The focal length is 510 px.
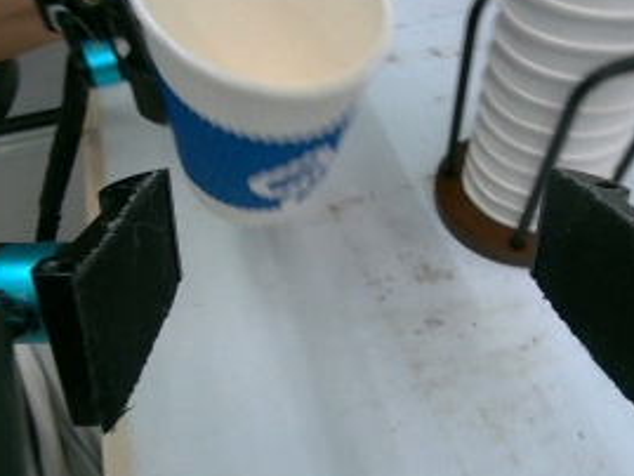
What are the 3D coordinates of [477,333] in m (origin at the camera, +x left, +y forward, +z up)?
(-0.083, 0.266, -0.049)

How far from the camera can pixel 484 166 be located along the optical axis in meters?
0.280

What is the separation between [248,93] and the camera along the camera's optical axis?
0.133 meters

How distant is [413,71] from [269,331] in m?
0.251

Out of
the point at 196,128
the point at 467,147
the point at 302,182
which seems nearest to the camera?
the point at 196,128

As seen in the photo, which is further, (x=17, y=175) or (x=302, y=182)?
(x=17, y=175)

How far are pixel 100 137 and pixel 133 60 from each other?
23.4cm

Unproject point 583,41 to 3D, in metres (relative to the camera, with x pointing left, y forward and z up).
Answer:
(-0.105, 0.199, 0.078)

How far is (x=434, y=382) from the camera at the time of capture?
25.1 cm

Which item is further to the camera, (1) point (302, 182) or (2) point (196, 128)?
(1) point (302, 182)

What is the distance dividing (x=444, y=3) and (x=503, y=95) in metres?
0.280

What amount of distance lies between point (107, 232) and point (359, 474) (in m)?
0.190

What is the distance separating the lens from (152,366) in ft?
0.877

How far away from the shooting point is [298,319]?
0.278m

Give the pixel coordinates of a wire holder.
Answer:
[474, 222]

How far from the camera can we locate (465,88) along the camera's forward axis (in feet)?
0.894

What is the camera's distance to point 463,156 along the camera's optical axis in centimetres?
32.7

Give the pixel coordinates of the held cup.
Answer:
[258, 62]

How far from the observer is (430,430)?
0.237 m
